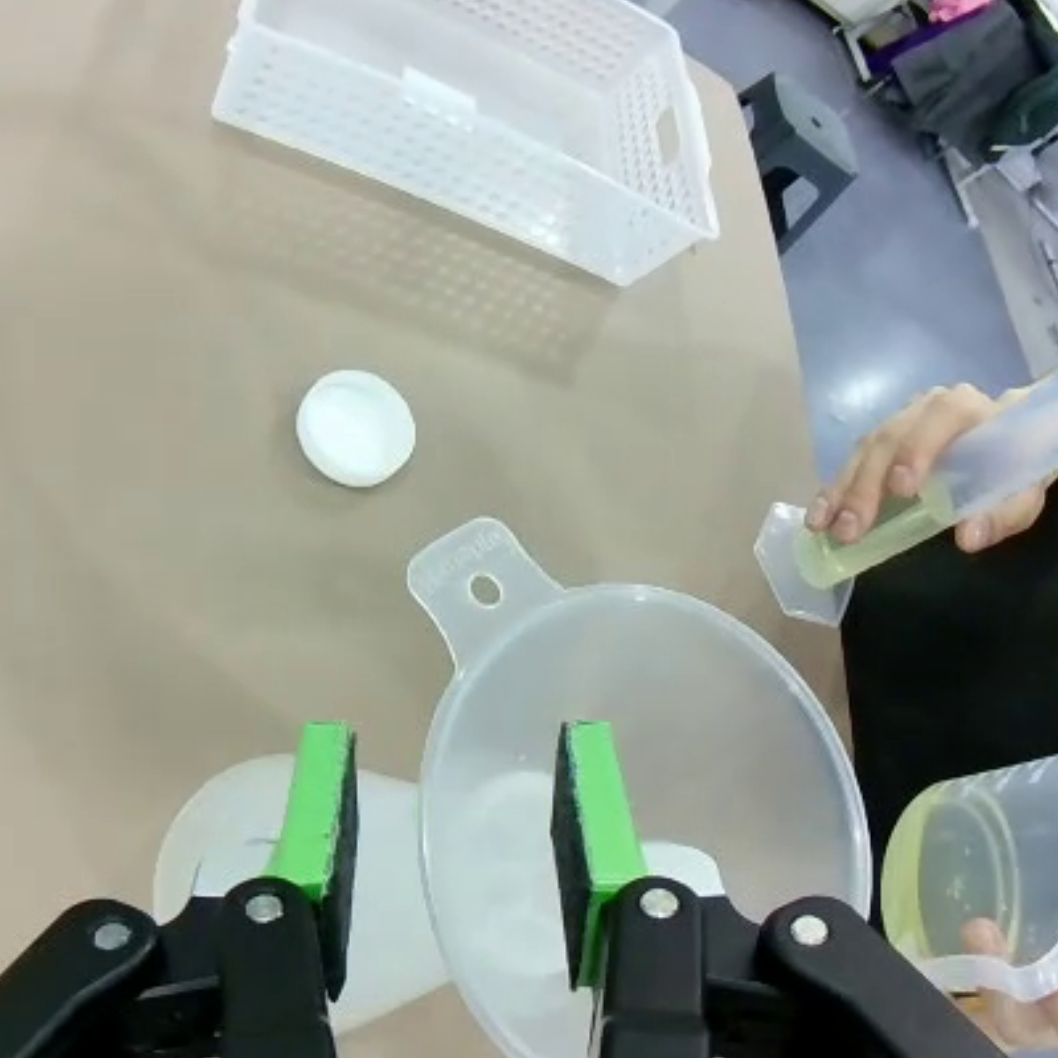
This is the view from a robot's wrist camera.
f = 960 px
The white cap located at (353,416) or the basket: which one is nearer the camera?
Answer: the white cap
Check whether the white cap located at (353,416) measures more than 2.5 cm from side to side. Reply YES or NO.
Answer: YES
